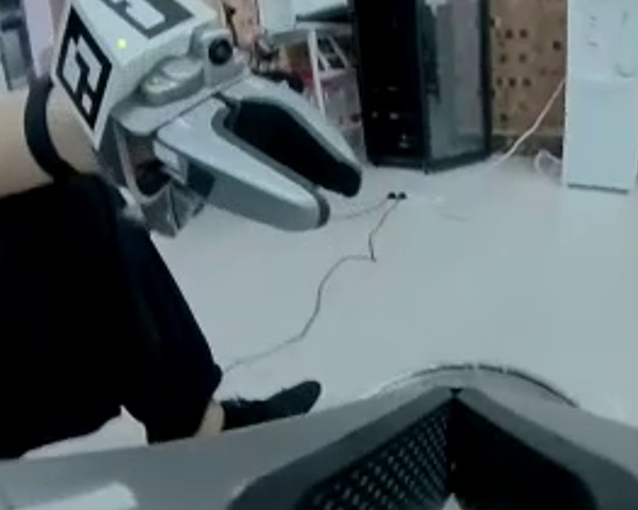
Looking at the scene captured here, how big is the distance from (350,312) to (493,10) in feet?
5.081

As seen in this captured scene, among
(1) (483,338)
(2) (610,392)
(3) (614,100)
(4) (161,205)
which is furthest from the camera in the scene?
(3) (614,100)

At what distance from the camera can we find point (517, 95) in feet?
4.926

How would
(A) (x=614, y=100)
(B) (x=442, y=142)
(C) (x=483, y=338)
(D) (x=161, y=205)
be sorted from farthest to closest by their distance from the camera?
1. (B) (x=442, y=142)
2. (A) (x=614, y=100)
3. (C) (x=483, y=338)
4. (D) (x=161, y=205)

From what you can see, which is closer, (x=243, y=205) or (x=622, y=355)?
(x=243, y=205)

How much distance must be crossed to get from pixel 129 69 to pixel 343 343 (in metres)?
0.723

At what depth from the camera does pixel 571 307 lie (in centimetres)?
69.3

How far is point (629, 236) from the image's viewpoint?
82.4 cm

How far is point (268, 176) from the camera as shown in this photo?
0.631ft

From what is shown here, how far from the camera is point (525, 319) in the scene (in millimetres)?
712

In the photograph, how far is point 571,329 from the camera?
2.102 ft

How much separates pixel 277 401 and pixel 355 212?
886mm

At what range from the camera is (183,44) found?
0.205m

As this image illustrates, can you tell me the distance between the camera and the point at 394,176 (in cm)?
170.1

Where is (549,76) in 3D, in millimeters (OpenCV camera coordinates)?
(1025, -843, 1341)

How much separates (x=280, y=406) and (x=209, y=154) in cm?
56.3

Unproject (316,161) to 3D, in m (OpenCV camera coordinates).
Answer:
(-0.003, -0.059, 0.237)

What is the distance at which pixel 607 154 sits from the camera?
3.353 ft

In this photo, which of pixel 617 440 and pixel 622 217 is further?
pixel 622 217

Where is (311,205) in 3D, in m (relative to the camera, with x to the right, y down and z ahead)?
(-0.004, -0.025, 0.191)

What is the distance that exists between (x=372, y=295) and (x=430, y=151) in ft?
3.109

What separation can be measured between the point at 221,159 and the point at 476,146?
173.1 centimetres

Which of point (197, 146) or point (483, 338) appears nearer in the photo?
point (197, 146)
